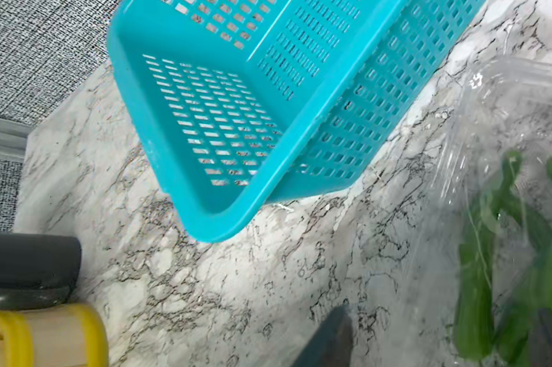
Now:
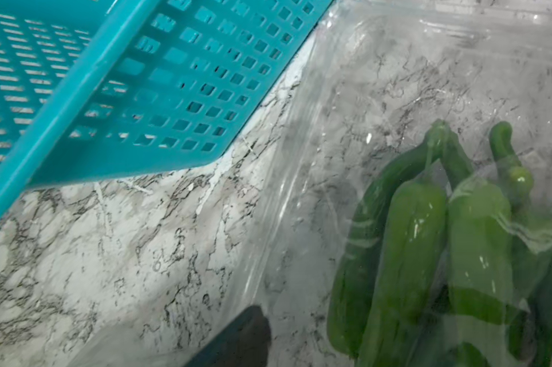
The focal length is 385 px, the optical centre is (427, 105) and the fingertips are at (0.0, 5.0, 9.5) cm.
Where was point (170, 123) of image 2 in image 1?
[333, 157]
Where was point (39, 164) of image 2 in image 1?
[272, 190]
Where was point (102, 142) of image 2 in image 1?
[295, 173]
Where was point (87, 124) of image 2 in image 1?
[297, 160]
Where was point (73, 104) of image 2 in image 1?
[298, 147]
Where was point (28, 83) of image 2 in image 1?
[214, 121]
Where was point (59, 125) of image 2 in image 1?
[288, 162]
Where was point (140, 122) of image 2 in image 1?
[318, 156]
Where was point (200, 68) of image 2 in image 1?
[360, 114]
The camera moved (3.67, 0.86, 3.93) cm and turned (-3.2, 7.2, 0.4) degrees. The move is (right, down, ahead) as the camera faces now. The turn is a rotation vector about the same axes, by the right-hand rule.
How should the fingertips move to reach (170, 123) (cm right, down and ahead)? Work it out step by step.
Match in image 1: (333, 157)
Lens distortion: small
Without the rotation = (333, 157) rotated by (3.2, -7.2, -0.4) degrees = (281, 138)
Parallax in x = 281 - 170 = 111 px
Pixels from centre = 281 - 427 = -146 px
Depth = (focal length * move right - pixels from centre * move ahead) / parallax = (385 * 3.67 - (-146) * 3.93) / 111 = (1412.95 - (-573.78)) / 111 = 1986.73 / 111 = 17.9 cm
Right of the camera = (x - centre x) * depth / focal length = (170 - 427) * 17.9 / 385 = -11.9 cm
Down from the camera = (y - centre y) * depth / focal length = (123 - 105) * 17.9 / 385 = 0.8 cm
Offset = (right, down, depth) - fingertips = (-11.9, 0.8, 17.9) - (0.0, 5.0, 9.5) = (-11.9, -4.2, 8.4) cm
Is that point where the fingertips would close? no
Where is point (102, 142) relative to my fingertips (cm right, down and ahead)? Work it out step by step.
Match in image 1: (295, 173)
Lens distortion: small
Without the rotation = (295, 173) rotated by (3.2, -7.2, -0.4) degrees = (240, 155)
Parallax in x = 240 - 102 = 138 px
Pixels from centre = 240 - 427 = -187 px
Depth = (focal length * move right - pixels from centre * move ahead) / parallax = (385 * 3.67 - (-187) * 3.93) / 138 = (1412.95 - (-734.91)) / 138 = 2147.86 / 138 = 15.6 cm
Right of the camera = (x - centre x) * depth / focal length = (102 - 427) * 15.6 / 385 = -13.2 cm
Down from the camera = (y - centre y) * depth / focal length = (142 - 105) * 15.6 / 385 = 1.5 cm
Offset = (right, down, depth) - fingertips = (-13.2, 1.5, 15.6) - (0.0, 5.0, 9.5) = (-13.2, -3.5, 6.1) cm
Is that point where the fingertips would close? no
